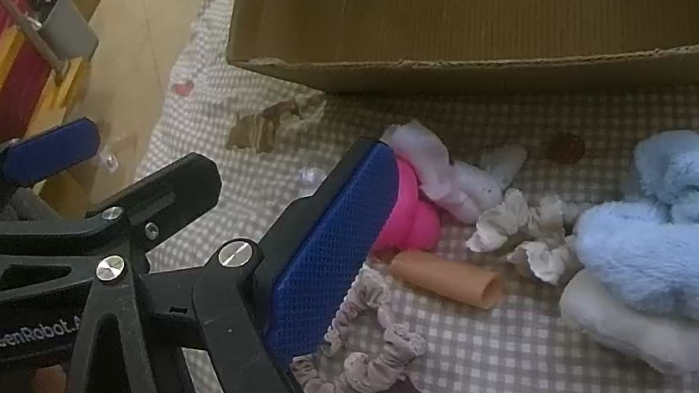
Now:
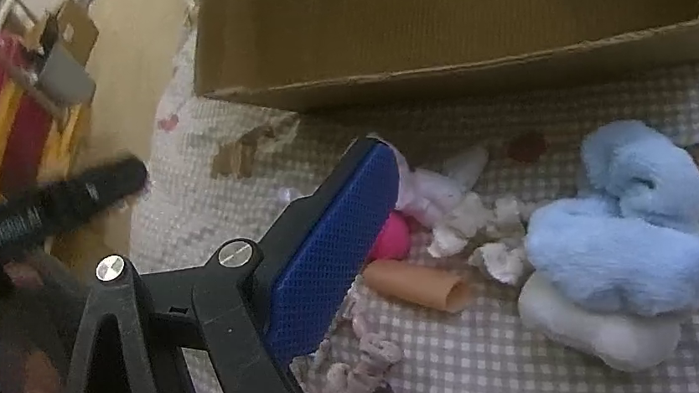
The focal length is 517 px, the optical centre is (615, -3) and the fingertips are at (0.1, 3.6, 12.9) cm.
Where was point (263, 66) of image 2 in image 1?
[301, 41]
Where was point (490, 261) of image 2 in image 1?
[533, 258]
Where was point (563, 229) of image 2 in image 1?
[616, 231]
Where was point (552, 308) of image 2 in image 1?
[600, 309]
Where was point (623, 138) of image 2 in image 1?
[678, 147]
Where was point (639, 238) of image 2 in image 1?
[696, 244]
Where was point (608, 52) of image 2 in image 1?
[663, 63]
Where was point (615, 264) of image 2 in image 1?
[673, 268]
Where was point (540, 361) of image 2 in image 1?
[572, 362]
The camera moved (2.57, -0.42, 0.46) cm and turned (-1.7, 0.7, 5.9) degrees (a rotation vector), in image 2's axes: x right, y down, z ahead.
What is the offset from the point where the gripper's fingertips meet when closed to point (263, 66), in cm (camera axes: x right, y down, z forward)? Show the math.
Match in image 1: (301, 41)
Lens distortion: too large to triangulate
Depth ~ 27.3 cm
Right of the camera ~ -22.5 cm
Down from the camera ~ 4.4 cm
Offset = (right, down, depth) - fingertips = (-22.5, 4.4, 27.3) - (0.1, 3.6, 12.9) = (-22.6, 0.8, 14.4) cm
Between the fingers? no
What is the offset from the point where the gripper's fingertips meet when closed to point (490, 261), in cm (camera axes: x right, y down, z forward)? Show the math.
Match in image 1: (533, 258)
Lens distortion: too large to triangulate
Depth ~ 18.8 cm
Right of the camera ~ -5.1 cm
Down from the camera ~ 10.8 cm
Offset = (right, down, depth) - fingertips = (-5.1, 10.8, 18.8) - (0.1, 3.6, 12.9) = (-5.2, 7.2, 5.9) cm
Between the fingers? no
